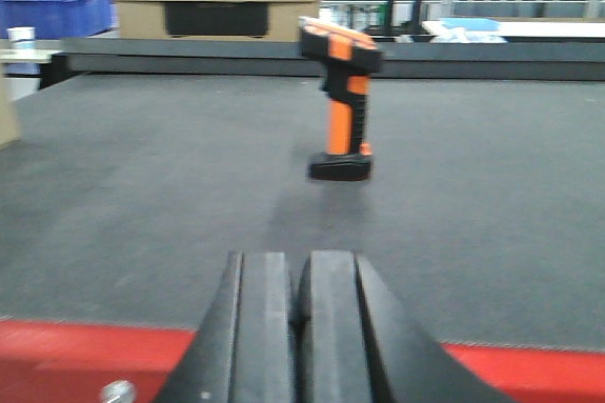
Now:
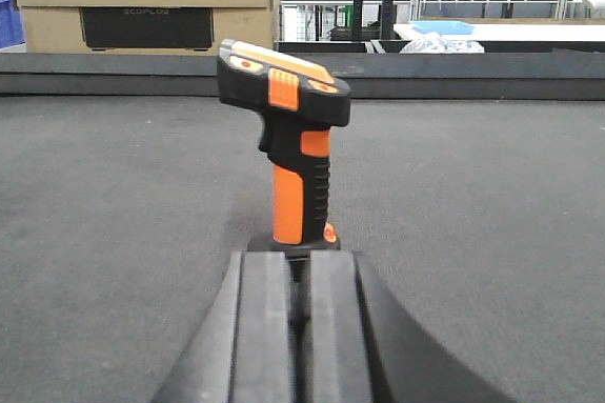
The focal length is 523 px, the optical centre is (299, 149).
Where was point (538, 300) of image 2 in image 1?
[520, 205]
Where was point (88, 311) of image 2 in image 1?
[201, 204]
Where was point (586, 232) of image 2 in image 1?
[568, 168]
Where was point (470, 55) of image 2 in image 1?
[486, 44]
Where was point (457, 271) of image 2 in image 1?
[463, 189]
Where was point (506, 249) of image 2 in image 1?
[503, 178]
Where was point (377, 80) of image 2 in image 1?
[407, 64]
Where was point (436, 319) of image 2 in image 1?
[444, 213]
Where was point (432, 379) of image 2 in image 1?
on the gripper
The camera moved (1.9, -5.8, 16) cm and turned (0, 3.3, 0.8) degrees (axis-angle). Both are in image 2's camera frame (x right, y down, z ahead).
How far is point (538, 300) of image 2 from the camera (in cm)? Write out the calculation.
In image 1: (520, 205)
Lens distortion: small
With the camera's turn undone = (520, 205) rotated by (0, -3.3, -0.8) degrees = (486, 201)
Shift in y = 201 - 300 = -99 px
Pixels from centre = 201 - 149 = 52 px
Depth = (focal length * move down - pixels from centre * move ahead) / shift = (523 * (-5.8) - 52 * 16) / (-99) = (-3033.4 - 832) / (-99) = -3865.4 / (-99) = 39.0 cm
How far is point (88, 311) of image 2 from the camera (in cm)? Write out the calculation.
In image 1: (201, 204)
Lens distortion: small
With the camera's turn undone = (201, 204) rotated by (0, -3.3, -0.8) degrees = (170, 206)
Shift in y = 206 - 311 = -105 px
Pixels from centre = 206 - 149 = 57 px
Depth = (focal length * move down - pixels from centre * move ahead) / shift = (523 * (-5.8) - 57 * 16) / (-105) = (-3033.4 - 912) / (-105) = -3945.4 / (-105) = 37.6 cm
